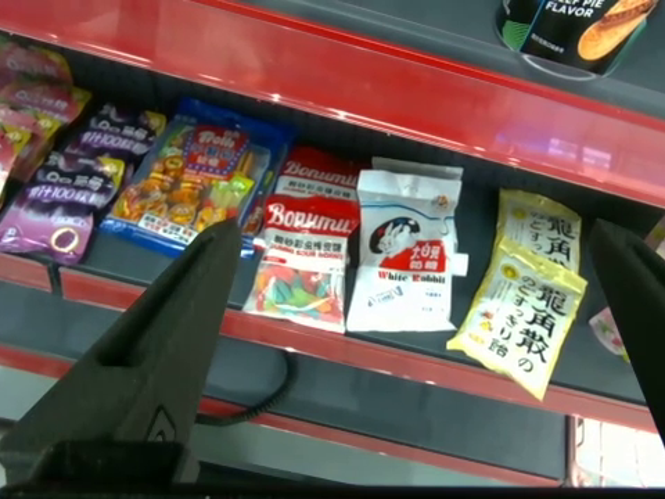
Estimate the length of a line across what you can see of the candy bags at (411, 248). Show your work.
Physical size: about 13.1 cm
Edge pixels: (359, 244), (457, 252)
Apparent size = sqrt((457 - 359)^2 + (252 - 244)^2) = 98 px
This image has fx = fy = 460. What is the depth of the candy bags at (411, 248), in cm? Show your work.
Depth = focal length * physical size / apparent size = 460 * 13.1 / 98 = 61.5 cm
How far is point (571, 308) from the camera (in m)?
0.626
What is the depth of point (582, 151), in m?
0.288
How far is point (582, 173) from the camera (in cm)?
29.7
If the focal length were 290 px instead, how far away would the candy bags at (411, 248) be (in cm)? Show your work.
Depth = focal length * physical size / apparent size = 290 * 13.1 / 98 = 38.8 cm
